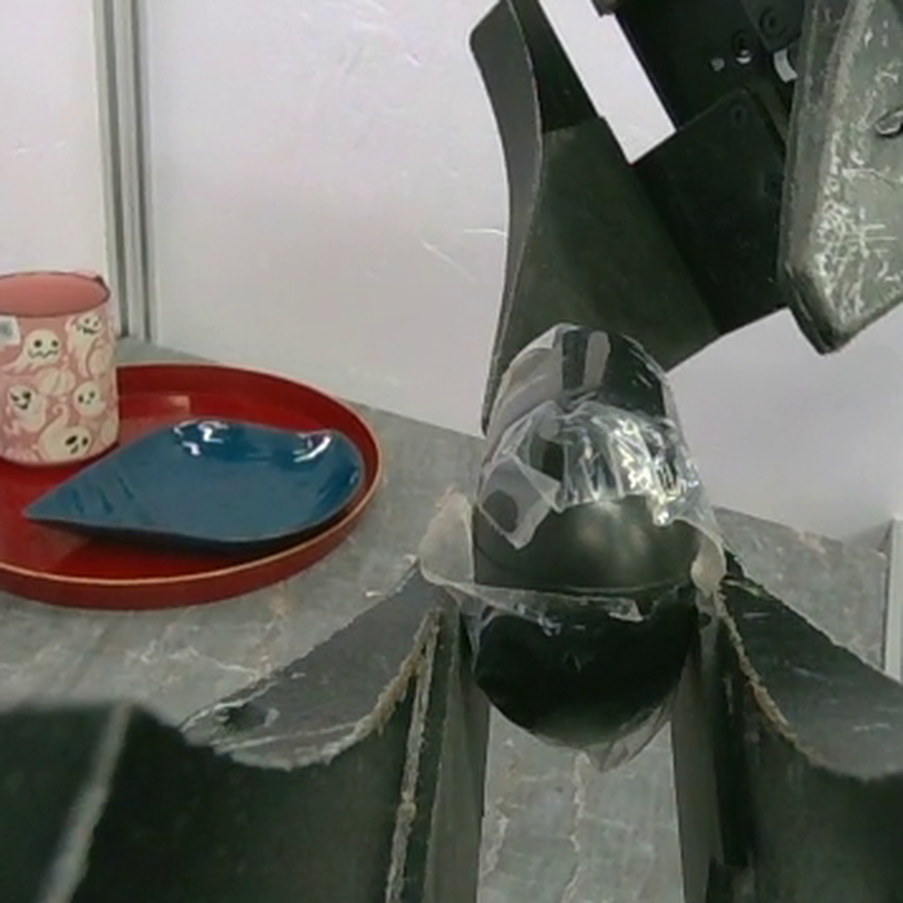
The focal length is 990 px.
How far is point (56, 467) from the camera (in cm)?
69.0
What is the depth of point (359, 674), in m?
0.084
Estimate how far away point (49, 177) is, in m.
0.825
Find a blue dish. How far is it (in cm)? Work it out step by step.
Pixel: (210, 485)
Edges: (84, 470), (352, 500)
Size in the image = sqrt((352 - 84)**2 + (500 - 470)**2) = 270 px
Real size ~ 17.5 cm
Depth = focal length * real size / size in the image = 990 * 17.5 / 270 = 64.2 cm
